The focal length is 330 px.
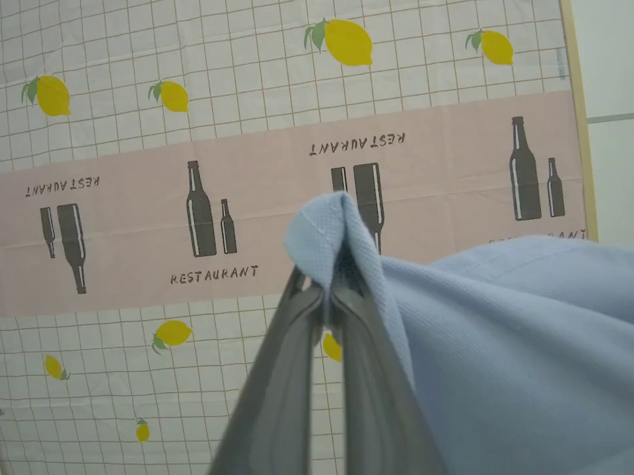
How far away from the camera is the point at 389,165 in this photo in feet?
1.902

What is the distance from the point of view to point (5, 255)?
0.646 m

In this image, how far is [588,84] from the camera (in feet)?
2.358

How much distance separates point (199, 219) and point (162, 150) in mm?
150

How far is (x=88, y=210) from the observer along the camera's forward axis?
0.623m

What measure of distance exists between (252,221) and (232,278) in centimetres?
11.5

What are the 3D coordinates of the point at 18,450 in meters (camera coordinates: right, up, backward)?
(-0.671, -0.483, -0.690)

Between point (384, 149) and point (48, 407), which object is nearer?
point (384, 149)

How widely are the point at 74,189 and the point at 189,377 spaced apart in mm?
438

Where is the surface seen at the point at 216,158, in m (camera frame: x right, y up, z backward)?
(-0.188, 0.151, -0.598)

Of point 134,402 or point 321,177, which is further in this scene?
point 134,402

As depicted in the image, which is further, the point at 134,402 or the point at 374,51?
the point at 134,402

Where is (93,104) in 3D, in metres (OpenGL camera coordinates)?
(-0.437, 0.261, -0.605)

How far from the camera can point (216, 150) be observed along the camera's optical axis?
597 mm

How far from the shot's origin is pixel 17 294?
0.652 metres

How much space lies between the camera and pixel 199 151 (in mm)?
599

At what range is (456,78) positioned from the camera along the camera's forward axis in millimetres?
560

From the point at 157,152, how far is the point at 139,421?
54.9cm

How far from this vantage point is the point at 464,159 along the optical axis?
1.871 ft

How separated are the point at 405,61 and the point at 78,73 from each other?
62.9 centimetres

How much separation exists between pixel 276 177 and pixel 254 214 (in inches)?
3.16
